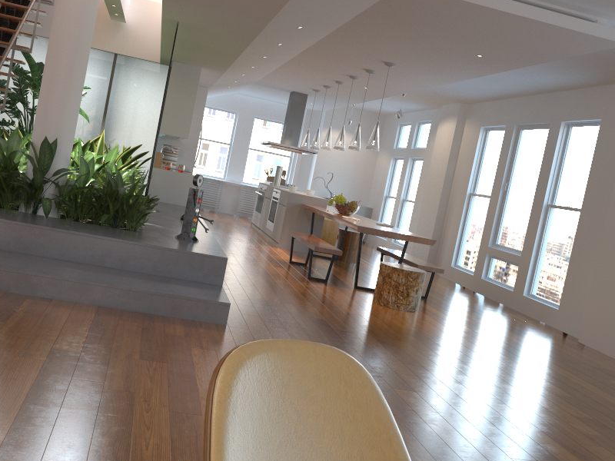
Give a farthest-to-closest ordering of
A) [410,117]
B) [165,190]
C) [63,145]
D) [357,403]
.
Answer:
[410,117]
[165,190]
[63,145]
[357,403]

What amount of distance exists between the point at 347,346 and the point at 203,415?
1951 millimetres

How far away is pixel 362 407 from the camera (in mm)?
1475

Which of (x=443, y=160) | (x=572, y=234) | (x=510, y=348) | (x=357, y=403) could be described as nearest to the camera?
(x=357, y=403)

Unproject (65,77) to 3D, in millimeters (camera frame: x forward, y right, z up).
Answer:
(5347, -1924, 1220)

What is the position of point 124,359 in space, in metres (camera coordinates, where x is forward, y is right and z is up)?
(3.44, -0.92, -0.66)

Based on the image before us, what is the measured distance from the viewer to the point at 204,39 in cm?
693

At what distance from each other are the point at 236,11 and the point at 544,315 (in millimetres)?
4898

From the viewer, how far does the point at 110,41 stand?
9393 millimetres

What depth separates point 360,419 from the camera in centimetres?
146

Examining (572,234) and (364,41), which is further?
(572,234)

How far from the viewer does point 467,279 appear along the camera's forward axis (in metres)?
9.76

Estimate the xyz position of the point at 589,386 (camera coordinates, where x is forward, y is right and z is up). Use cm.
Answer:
(504, 204, -113)

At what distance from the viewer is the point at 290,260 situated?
8520mm

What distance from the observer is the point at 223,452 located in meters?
1.21

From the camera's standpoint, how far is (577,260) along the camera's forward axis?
7419mm

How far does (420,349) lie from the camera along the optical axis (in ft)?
16.8

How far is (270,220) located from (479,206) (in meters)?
3.23

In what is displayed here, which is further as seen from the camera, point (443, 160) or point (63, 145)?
point (443, 160)

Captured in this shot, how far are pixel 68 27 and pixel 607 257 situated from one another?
539 centimetres

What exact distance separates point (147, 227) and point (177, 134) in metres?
3.43

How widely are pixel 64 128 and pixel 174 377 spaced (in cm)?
290

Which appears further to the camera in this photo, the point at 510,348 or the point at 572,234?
the point at 572,234
